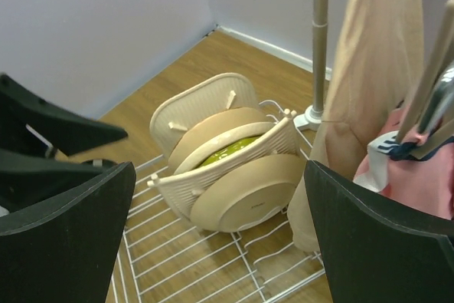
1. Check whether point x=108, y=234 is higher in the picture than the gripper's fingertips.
no
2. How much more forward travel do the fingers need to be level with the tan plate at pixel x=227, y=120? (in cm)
23.6
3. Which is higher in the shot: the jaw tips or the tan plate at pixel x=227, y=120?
the tan plate at pixel x=227, y=120
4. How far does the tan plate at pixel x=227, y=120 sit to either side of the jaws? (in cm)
0.3 to the right
